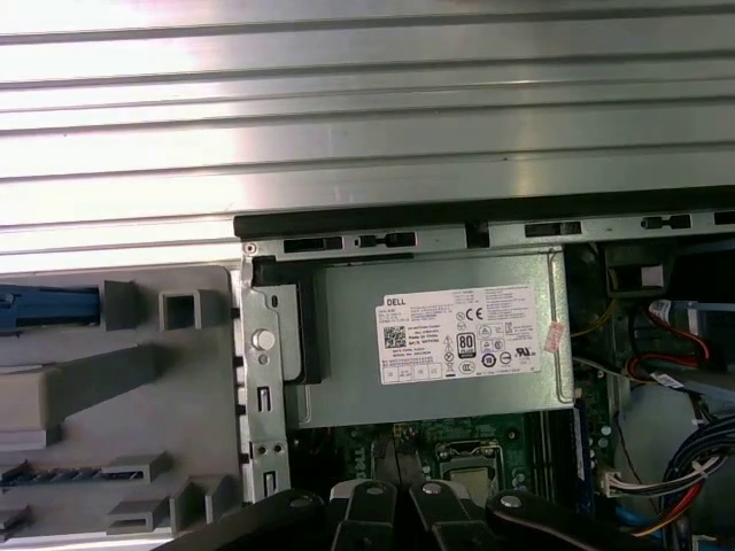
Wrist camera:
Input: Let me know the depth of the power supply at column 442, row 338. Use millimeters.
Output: 218 mm
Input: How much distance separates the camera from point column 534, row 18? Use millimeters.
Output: 384 mm
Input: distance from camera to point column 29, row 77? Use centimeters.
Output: 37.4 cm
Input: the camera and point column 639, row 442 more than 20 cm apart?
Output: yes
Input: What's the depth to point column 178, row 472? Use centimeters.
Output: 36.1 cm
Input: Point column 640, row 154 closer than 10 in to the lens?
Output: no
